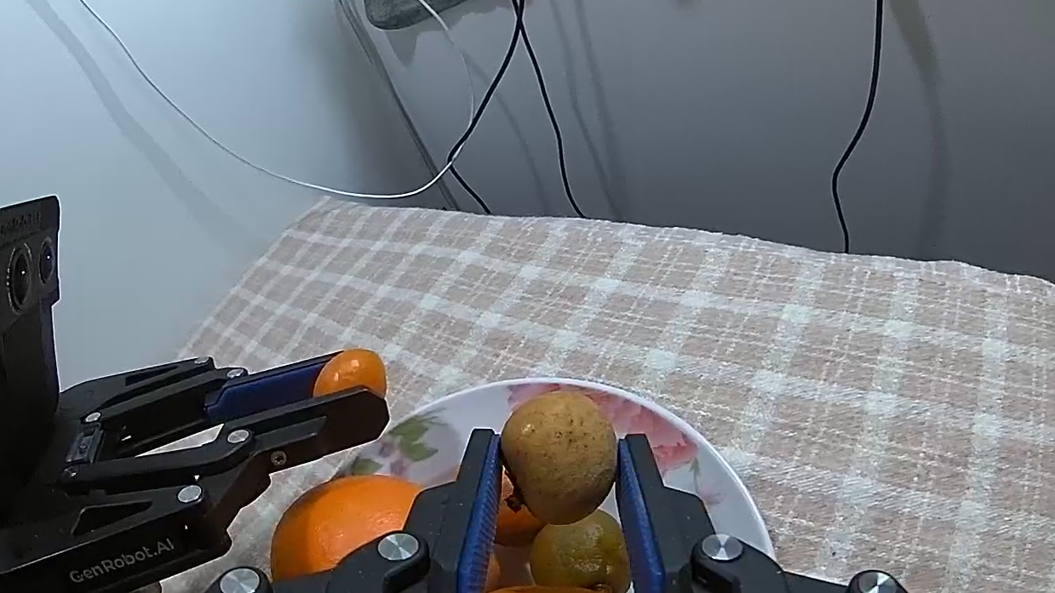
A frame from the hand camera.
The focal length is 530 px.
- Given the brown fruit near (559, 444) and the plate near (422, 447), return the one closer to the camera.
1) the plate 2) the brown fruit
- 2
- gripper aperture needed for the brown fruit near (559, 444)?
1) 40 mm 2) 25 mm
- 2
